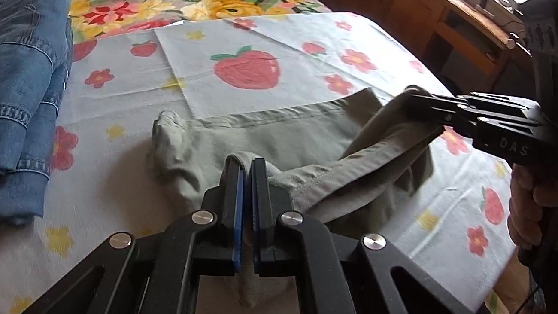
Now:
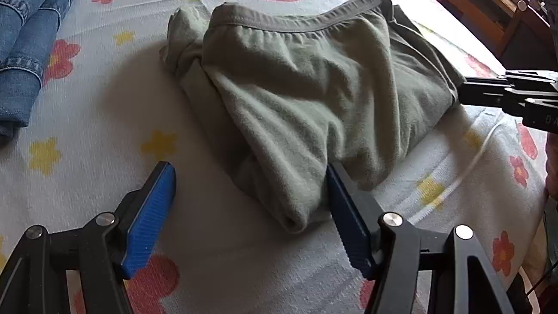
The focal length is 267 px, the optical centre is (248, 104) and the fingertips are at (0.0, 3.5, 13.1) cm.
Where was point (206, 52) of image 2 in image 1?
[185, 166]
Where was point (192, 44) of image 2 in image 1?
[173, 159]
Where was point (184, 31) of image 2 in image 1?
[165, 147]
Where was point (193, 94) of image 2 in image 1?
[174, 204]
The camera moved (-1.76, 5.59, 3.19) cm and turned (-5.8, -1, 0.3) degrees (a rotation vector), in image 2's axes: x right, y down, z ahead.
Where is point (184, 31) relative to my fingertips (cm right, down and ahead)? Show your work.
Match in image 1: (165, 147)
Lens distortion: small
Corrected for the turn = (165, 147) rotated by (5.8, 1, -0.3) degrees = (171, 120)
Shift in y = 120 − 31 = 89 px
Pixels from centre = 120 − 104 = 16 px
Depth = (focal length × move down − pixels from centre × move ahead) ÷ shift = (267 × 5.59 − 16 × 3.19) ÷ 89 = (1492.53 − 51.04) ÷ 89 = 1441.49 ÷ 89 = 16.2 cm
Right of the camera ≈ -4.1 cm
Down from the camera ≈ -4.7 cm
Offset = (right, down, depth) − fingertips = (-4.1, -4.7, 16.2) − (0.0, 3.5, 13.1) = (-4.1, -8.2, 3.1) cm
Between the fingers? no
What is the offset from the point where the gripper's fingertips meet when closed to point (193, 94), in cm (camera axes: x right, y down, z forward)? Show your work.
Match in image 1: (174, 204)
Lens distortion: too large to triangulate
Estimated depth ≈ 14.3 cm
Right of the camera = (x − centre x) × depth ÷ focal length = (193 − 248) × 14.3 ÷ 267 = -2.9 cm
Down from the camera = (y − centre y) × depth ÷ focal length = (94 − 104) × 14.3 ÷ 267 = -0.5 cm
Offset = (right, down, depth) − fingertips = (-2.9, -0.5, 14.3) − (0.0, 3.5, 13.1) = (-2.9, -4.0, 1.2) cm
Between the fingers? no
